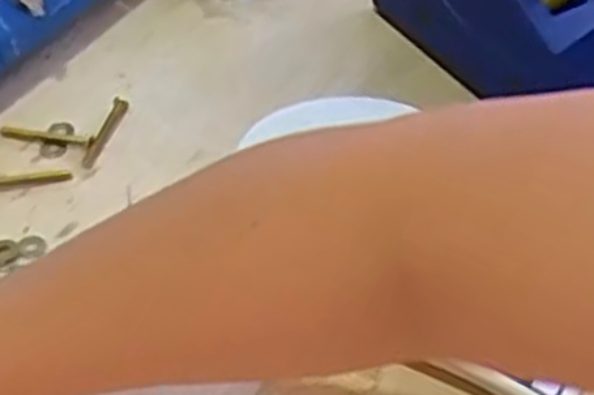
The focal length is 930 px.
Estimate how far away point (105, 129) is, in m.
0.574
